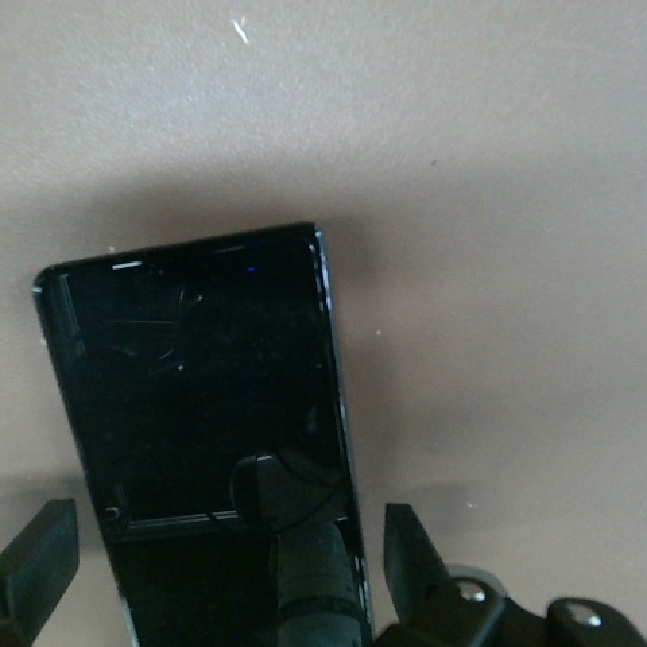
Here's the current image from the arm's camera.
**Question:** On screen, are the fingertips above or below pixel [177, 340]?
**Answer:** below

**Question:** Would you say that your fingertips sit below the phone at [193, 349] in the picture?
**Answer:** yes

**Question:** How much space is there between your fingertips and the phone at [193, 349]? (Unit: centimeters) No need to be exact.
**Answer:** 7

